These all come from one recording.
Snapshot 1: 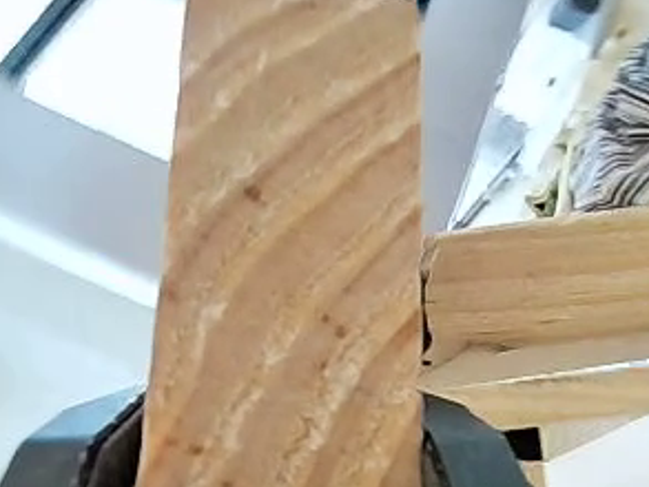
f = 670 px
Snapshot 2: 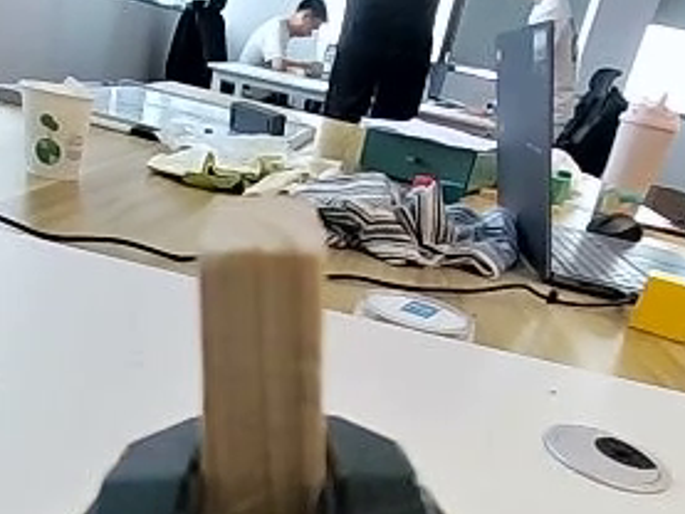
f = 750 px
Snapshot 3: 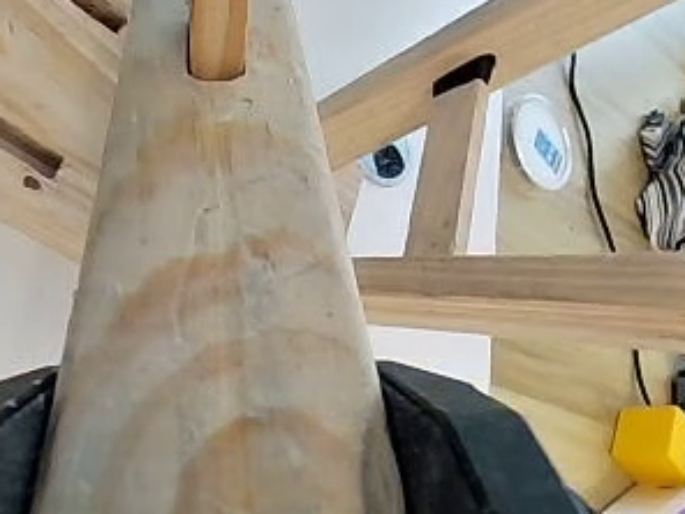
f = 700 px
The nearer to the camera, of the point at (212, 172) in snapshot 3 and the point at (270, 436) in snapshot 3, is the point at (270, 436) in snapshot 3.
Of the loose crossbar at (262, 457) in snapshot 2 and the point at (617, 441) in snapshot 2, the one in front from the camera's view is the loose crossbar at (262, 457) in snapshot 2.
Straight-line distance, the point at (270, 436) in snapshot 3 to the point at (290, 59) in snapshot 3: 0.08 metres.
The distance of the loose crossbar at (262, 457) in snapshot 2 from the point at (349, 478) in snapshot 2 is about 0.01 metres.
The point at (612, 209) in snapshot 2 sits 1.02 metres from the camera.
